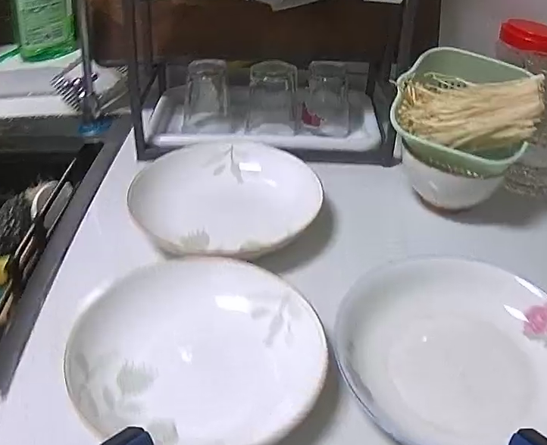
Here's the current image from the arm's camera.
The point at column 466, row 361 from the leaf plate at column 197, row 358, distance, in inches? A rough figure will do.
~8 inches

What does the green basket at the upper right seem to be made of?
Plastic

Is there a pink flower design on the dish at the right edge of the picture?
Yes, there is.

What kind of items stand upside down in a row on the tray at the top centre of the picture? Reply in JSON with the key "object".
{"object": "drinking glasses"}

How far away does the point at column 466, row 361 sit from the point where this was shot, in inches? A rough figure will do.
~16 inches

